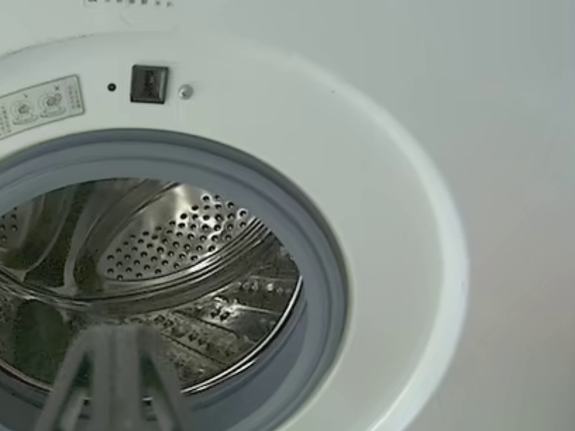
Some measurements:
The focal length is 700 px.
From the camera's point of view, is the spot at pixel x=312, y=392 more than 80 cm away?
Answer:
nope
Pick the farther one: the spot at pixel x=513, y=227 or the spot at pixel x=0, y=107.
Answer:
the spot at pixel x=513, y=227
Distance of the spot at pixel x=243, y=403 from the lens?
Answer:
61.8 cm
